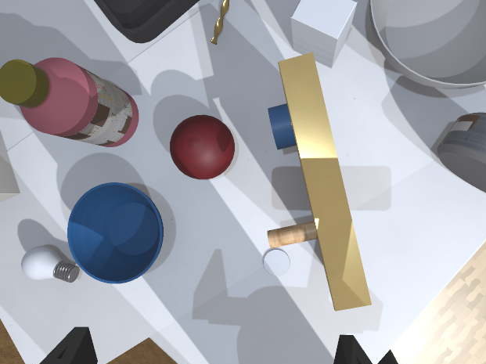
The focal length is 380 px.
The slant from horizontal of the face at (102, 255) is 64°.
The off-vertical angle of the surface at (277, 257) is 90°.
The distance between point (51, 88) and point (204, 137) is 114mm.
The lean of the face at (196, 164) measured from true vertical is 52°.
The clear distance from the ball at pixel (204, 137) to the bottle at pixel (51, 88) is 50mm.
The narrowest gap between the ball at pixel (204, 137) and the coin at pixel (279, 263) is 85mm.
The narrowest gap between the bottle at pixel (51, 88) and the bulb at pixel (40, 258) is 110mm.
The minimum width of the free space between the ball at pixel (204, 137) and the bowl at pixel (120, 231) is 35mm.
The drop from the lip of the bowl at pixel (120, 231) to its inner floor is 37mm.
